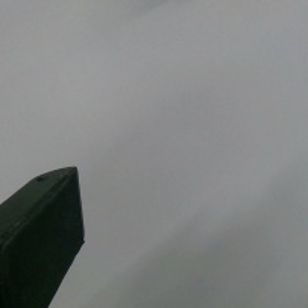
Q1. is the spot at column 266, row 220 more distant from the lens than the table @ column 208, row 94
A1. Nope

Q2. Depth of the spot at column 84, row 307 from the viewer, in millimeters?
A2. 133 mm

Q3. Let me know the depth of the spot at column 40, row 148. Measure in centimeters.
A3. 18.1 cm

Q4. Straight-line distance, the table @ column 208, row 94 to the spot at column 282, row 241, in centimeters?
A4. 8.7 cm

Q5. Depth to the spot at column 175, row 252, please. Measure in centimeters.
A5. 13.7 cm

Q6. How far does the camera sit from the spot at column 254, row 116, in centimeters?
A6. 16.6 cm

